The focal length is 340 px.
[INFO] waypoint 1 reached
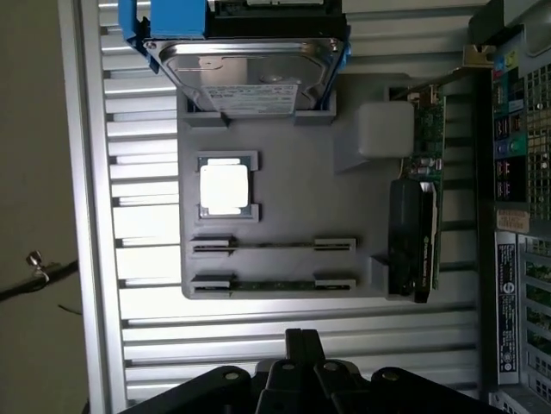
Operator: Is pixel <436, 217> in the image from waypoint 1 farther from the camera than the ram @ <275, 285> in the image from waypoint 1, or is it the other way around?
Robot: The ram @ <275, 285> in the image from waypoint 1
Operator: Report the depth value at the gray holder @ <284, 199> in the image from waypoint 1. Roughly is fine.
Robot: ~315 mm
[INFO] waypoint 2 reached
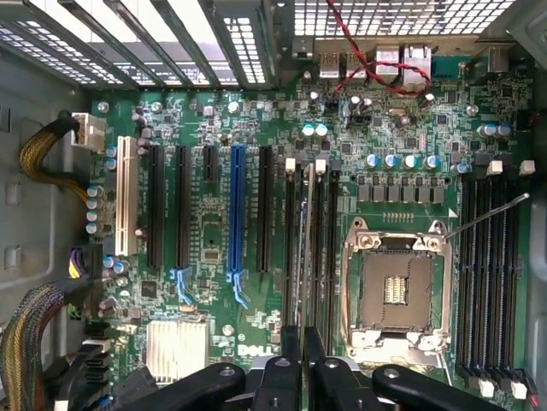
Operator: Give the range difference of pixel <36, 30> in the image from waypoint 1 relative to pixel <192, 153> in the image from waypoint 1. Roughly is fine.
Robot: ~891 mm
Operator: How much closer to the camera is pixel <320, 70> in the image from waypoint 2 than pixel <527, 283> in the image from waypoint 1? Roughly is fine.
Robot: 61 mm
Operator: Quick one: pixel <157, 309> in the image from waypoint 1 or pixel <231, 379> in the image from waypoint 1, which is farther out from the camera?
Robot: Pixel <157, 309> in the image from waypoint 1
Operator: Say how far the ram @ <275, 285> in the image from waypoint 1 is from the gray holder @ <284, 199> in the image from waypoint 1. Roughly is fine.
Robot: ~79 mm
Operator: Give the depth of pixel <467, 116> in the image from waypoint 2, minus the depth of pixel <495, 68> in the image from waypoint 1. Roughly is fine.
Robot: -55 mm
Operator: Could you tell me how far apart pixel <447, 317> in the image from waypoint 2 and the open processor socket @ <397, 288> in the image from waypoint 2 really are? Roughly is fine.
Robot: ~41 mm
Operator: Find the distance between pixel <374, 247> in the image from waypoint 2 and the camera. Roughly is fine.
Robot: ~240 mm
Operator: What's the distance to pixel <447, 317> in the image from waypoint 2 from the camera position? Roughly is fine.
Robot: ~239 mm
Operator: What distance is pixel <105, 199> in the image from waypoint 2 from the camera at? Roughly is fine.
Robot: ~255 mm
